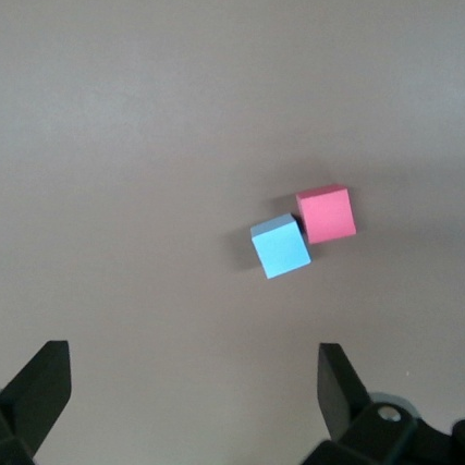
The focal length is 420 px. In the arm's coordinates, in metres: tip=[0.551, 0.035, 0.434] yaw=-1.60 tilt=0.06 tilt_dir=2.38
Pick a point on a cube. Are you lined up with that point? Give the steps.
Cube: pixel (278, 241)
Where the gripper would land: (225, 210)
Offset right in the image ≈ 0.068 m
Offset up in the image ≈ -0.032 m
Image right, in the arm's axes = (cos(yaw), sin(yaw)) = (cos(-1.60), sin(-1.60)) = (-0.029, -1.000)
Image up, in the arm's axes = (-sin(yaw), cos(yaw)) = (1.000, -0.029)
Move = offset right * image right + offset up * image up = 0.068 * (-0.029, -1.000) + (-0.032) * (1.000, -0.029) = (-0.034, -0.067) m
Target = tip + move = (0.551, 0.035) + (-0.034, -0.067) = (0.517, -0.032) m
Distance to move = sqrt((-0.034)^2 + (-0.067)^2) = 0.075 m
Lined up (within 0.02 m)? 0.075 >= 0.02, so no
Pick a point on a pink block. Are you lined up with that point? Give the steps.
Pink block: pixel (323, 206)
Where the gripper would land: (225, 210)
Offset right in the image ≈ 0.126 m
Offset up in the image ≈ 0.012 m
Image right, in the arm's axes = (cos(yaw), sin(yaw)) = (cos(-1.60), sin(-1.60)) = (-0.029, -1.000)
Image up, in the arm's axes = (-sin(yaw), cos(yaw)) = (1.000, -0.029)
Move = offset right * image right + offset up * image up = 0.126 * (-0.029, -1.000) + 0.012 * (1.000, -0.029) = (0.008, -0.126) m
Target = tip + move = (0.551, 0.035) + (0.008, -0.126) = (0.559, -0.091) m
Distance to move = sqrt(0.008^2 + (-0.126)^2) = 0.126 m
Lined up (within 0.02 m)? 0.126 >= 0.02, so no
